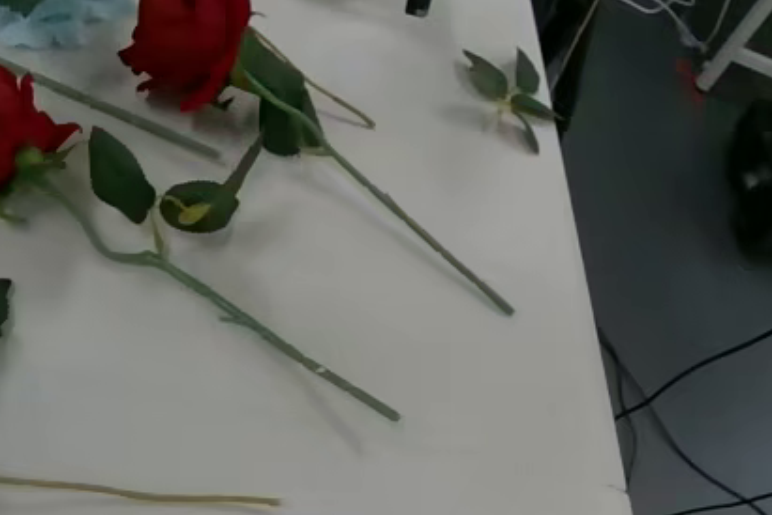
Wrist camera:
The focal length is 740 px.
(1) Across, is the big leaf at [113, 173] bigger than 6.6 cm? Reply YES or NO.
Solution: NO
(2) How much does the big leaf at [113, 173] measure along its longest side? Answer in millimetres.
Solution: 44 mm end to end.
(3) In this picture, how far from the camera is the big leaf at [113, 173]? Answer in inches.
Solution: Roughly 15.4 in.
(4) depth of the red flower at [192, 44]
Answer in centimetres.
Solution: Close to 44.2 cm.
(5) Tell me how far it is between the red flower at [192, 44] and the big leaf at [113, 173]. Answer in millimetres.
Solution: ~107 mm
